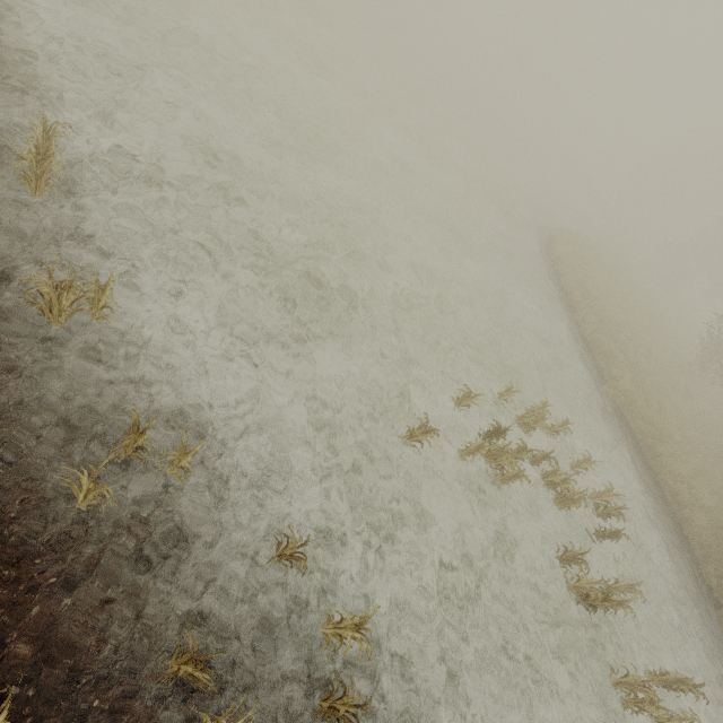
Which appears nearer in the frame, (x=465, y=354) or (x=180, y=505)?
(x=180, y=505)

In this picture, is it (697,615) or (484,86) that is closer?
(697,615)

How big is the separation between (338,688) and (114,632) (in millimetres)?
1908

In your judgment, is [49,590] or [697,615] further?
[697,615]

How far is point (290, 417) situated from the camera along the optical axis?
4.73 meters

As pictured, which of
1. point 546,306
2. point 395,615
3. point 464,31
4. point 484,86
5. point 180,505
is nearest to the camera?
point 180,505

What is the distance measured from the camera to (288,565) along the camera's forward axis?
376 cm

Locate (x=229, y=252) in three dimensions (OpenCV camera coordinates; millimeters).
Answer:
(-2024, -1676, 5559)

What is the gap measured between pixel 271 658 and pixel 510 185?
23666 millimetres

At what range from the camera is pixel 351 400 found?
557 cm

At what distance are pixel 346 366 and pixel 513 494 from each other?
13.4 feet

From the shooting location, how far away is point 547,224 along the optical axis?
21141 mm

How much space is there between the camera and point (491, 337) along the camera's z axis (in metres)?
9.69

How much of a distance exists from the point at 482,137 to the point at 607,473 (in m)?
23.5

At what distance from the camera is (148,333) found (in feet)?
13.4

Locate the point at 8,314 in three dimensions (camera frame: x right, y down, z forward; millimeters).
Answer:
(-3246, -431, 3324)

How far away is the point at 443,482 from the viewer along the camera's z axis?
588 centimetres

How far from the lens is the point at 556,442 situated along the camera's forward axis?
8.78 meters

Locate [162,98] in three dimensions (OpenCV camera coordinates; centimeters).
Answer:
(-354, -466, 642)

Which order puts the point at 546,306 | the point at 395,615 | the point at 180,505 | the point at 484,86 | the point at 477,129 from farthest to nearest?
the point at 484,86
the point at 477,129
the point at 546,306
the point at 395,615
the point at 180,505

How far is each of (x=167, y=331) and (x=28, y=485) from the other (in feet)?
6.46
